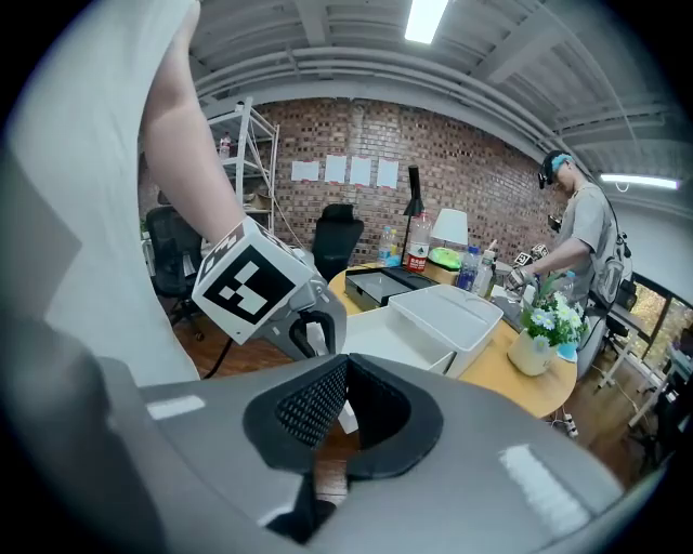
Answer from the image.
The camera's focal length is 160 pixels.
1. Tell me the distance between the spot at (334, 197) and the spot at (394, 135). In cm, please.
Approximately 93.7 cm
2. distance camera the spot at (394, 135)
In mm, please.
Approximately 1374 mm
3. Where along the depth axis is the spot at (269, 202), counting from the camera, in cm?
Approximately 155.2 cm
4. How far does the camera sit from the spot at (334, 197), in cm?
Approximately 164.1 cm
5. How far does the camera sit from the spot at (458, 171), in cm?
Approximately 144.6 cm
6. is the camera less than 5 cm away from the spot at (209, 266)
No
